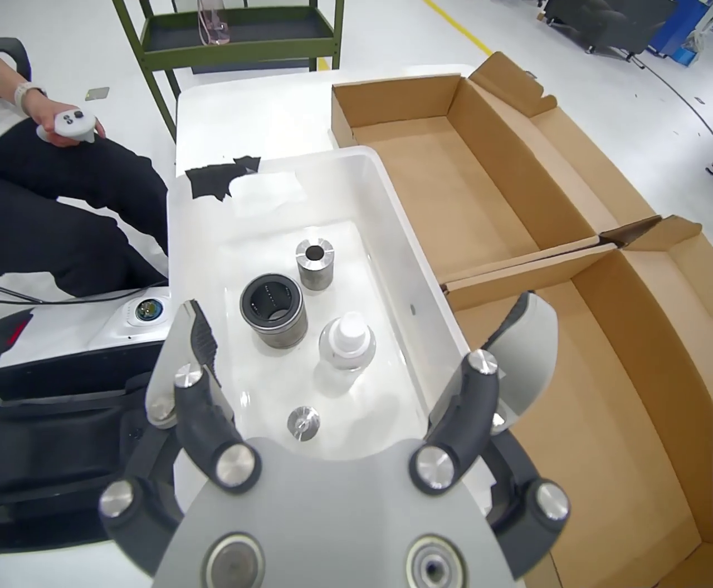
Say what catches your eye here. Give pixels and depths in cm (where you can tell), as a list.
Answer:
- grey tube (316, 265): 25.4 cm
- black ring (272, 311)

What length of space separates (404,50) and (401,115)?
1.856m

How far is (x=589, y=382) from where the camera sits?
26.3 cm

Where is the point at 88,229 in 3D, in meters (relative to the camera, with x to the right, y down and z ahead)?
(-0.471, -0.093, 0.458)

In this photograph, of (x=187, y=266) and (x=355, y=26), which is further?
(x=355, y=26)

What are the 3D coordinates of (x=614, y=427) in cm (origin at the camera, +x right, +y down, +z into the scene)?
(27.1, 15.0, 24.3)

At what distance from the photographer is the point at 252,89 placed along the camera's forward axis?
1.498ft

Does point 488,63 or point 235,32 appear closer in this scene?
point 488,63

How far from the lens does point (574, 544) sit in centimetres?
19.9

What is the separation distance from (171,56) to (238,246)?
2.910ft

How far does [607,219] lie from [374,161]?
1.264 ft

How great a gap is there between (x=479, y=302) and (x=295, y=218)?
0.230 meters

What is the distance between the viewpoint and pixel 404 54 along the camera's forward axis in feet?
5.585

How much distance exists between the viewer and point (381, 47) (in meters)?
1.725

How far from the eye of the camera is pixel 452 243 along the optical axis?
33.0 cm

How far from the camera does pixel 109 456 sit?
0.458 metres

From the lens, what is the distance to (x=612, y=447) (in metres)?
0.235

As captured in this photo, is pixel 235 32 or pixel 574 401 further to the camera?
pixel 235 32
